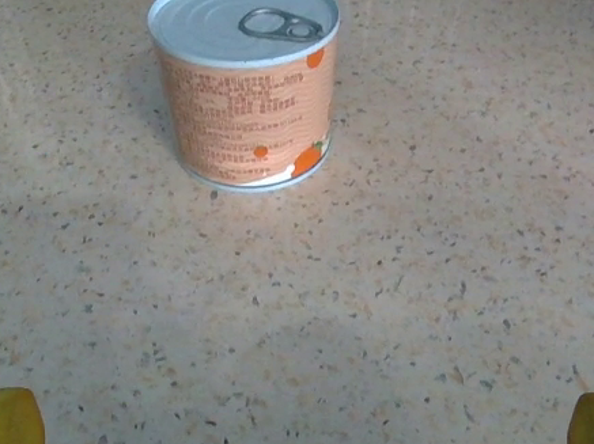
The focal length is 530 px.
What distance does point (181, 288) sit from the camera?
20.1 cm

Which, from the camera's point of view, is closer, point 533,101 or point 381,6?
point 533,101

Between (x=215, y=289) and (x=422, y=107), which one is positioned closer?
(x=215, y=289)

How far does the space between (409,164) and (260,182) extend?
0.234 feet

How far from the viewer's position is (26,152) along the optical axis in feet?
0.829

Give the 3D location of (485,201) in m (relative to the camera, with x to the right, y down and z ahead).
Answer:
(0.083, -0.009, 0.231)

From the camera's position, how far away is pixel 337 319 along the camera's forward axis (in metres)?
0.192

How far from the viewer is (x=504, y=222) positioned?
223 millimetres

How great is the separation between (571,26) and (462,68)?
94 mm

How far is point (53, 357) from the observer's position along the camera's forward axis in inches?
7.15

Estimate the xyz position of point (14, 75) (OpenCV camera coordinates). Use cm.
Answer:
(-16.0, -8.3, 29.7)

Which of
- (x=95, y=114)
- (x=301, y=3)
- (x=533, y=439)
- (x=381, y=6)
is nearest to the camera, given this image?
(x=533, y=439)

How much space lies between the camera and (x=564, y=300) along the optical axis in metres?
0.197

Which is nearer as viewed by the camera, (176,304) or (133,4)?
(176,304)

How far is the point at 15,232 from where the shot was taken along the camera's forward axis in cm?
22.0

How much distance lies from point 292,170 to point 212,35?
0.063 metres

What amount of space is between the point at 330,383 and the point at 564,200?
13.6cm

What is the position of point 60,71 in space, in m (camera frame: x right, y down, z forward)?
(-0.135, -0.086, 0.300)

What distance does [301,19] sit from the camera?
209 mm

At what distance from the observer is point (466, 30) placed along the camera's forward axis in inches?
12.99

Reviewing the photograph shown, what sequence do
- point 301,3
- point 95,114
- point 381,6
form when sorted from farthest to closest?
point 381,6, point 95,114, point 301,3

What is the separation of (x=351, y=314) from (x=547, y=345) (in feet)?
0.227

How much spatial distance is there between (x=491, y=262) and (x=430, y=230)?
0.027 meters
